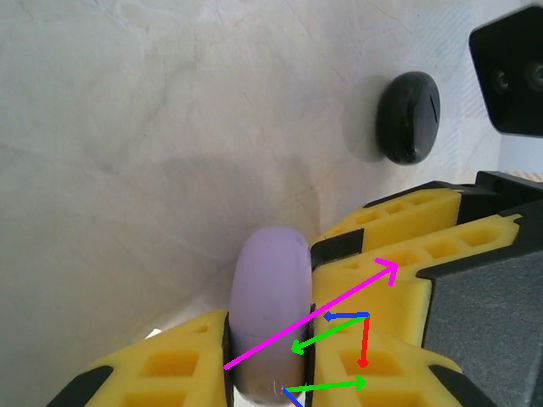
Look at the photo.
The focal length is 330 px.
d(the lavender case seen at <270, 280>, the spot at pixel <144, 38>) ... 6 cm
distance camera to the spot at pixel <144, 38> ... 8 cm
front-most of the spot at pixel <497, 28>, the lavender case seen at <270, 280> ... the lavender case seen at <270, 280>
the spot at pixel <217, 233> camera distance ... 11 cm
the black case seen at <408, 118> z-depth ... 16 cm
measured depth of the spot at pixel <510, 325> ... 9 cm
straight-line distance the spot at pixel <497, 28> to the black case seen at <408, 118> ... 5 cm
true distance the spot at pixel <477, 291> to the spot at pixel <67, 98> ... 11 cm
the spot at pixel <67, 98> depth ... 7 cm
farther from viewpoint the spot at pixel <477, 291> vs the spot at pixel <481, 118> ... the spot at pixel <481, 118>
